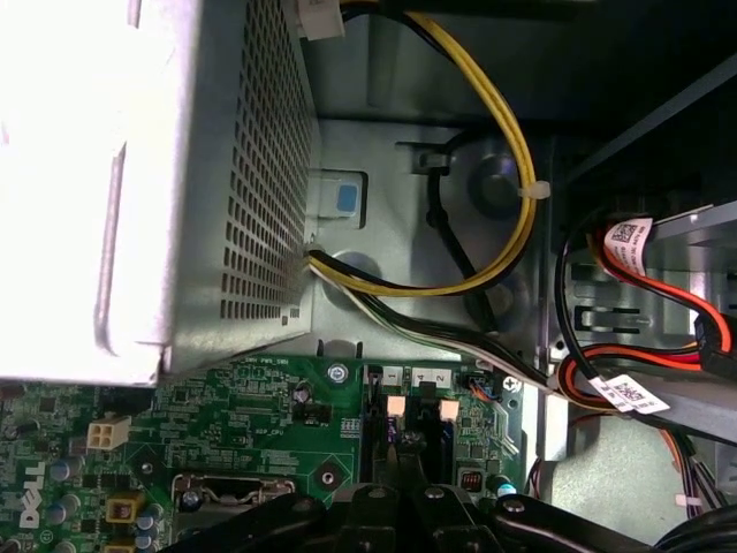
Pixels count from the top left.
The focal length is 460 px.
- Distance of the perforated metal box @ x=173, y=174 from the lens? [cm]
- The depth is 5.4cm.
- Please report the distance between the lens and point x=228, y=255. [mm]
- Somewhere near 74mm.
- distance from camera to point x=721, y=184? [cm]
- Approximately 11.5cm.
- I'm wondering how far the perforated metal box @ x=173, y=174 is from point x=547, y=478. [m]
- About 0.210m, straight-line.
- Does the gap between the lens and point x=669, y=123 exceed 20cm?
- no
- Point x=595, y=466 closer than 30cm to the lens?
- yes
